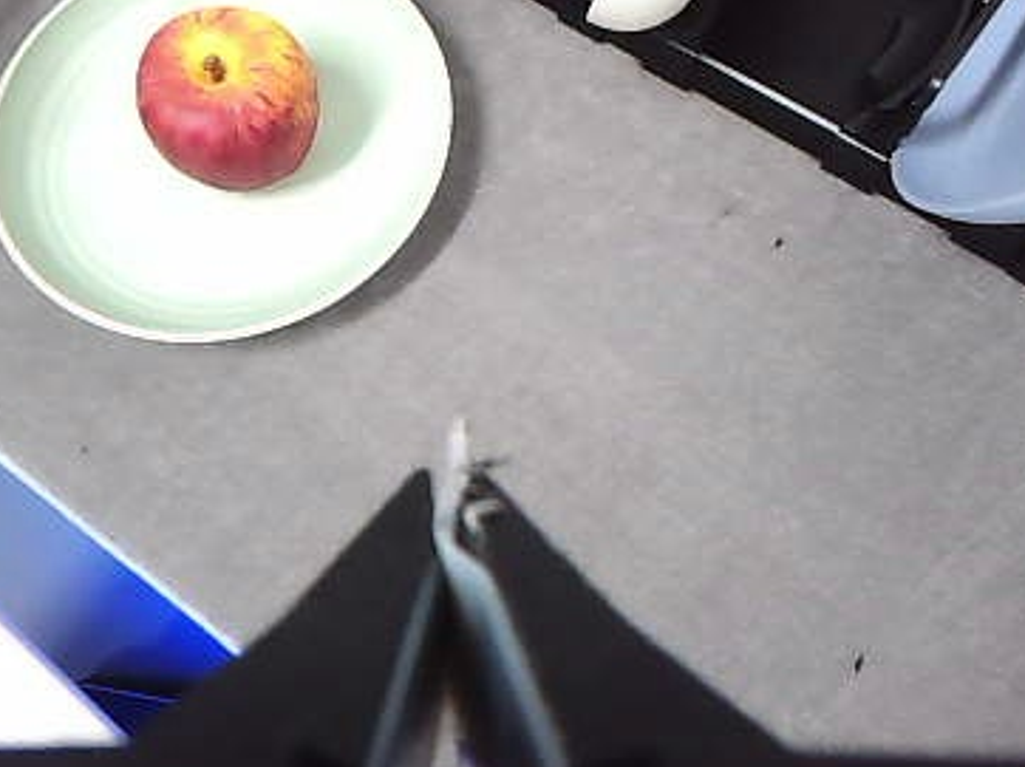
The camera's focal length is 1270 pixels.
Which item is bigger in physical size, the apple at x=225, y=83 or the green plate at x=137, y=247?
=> green plate
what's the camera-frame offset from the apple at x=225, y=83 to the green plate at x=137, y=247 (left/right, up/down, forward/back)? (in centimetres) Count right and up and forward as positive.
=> (-4.4, -6.4, 3.8)
